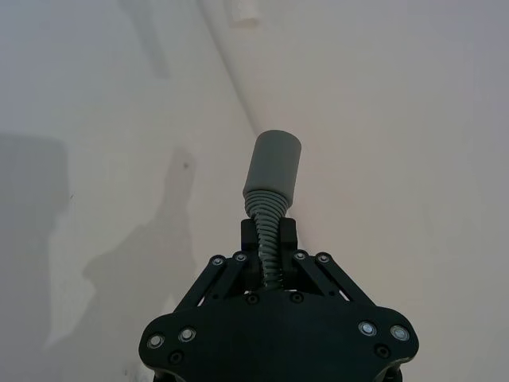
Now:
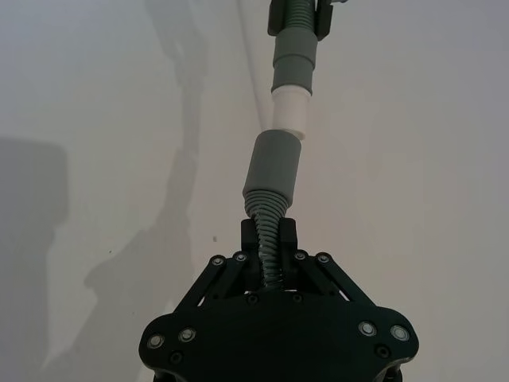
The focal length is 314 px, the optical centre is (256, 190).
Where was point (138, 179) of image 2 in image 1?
[76, 124]
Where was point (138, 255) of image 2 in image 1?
[99, 197]
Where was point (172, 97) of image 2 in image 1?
[89, 29]
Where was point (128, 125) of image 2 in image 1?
[45, 70]
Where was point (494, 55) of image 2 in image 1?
out of view
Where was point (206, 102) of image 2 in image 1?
[132, 27]
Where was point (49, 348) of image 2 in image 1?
[33, 294]
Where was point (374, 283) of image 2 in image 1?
[354, 175]
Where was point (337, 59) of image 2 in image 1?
out of view
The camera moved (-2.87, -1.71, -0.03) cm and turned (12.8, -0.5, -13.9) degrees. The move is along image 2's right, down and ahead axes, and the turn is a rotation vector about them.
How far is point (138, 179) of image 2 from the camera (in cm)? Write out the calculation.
In image 1: (76, 124)
Lens distortion: small
Without the rotation = (76, 124) rotated by (-12.8, 0.5, 13.9) degrees = (98, 155)
Parallax in x = 98 - 138 = -40 px
Pixels from centre = 98 - 256 = -158 px
Depth = (focal length * move right - pixels from centre * move ahead) / parallax = (314 * (-2.87) - (-158) * (-0.03)) / (-40) = (-901.18 - 4.74) / (-40) = -905.92 / (-40) = 22.6 cm
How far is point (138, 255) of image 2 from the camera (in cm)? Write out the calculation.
In image 1: (99, 197)
Lens distortion: small
Without the rotation = (99, 197) rotated by (-12.8, 0.5, 13.9) degrees = (94, 229)
Parallax in x = 94 - 138 = -44 px
Pixels from centre = 94 - 256 = -162 px
Depth = (focal length * move right - pixels from centre * move ahead) / parallax = (314 * (-2.87) - (-162) * (-0.03)) / (-44) = (-901.18 - 4.86) / (-44) = -906.04 / (-44) = 20.6 cm
